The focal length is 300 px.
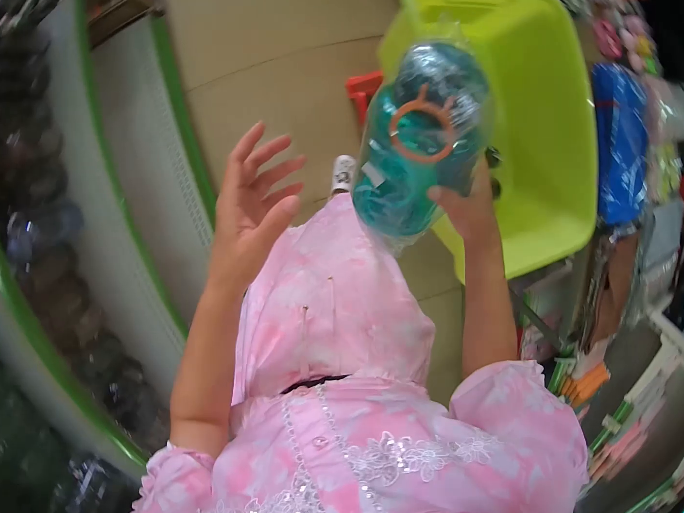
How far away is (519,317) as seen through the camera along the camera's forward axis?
96.7cm

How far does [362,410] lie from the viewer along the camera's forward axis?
8.08 inches

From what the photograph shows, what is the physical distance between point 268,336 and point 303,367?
0.120 metres

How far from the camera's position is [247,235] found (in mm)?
223

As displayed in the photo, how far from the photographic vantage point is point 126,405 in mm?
642

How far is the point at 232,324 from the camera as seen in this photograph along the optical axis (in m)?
0.292

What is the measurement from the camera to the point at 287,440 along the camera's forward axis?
18.8cm

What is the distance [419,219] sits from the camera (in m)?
0.297

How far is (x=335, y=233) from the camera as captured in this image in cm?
70.2

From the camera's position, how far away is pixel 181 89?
0.884 meters

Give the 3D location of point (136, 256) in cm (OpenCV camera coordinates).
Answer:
(-52.3, 0.0, 63.1)

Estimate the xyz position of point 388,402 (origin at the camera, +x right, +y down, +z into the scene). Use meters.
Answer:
(0.040, 0.116, 0.217)

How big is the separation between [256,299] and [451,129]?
1.601 feet

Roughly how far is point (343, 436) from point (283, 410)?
6.3cm

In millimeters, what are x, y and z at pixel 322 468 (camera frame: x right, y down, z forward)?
(-8, 136, 155)
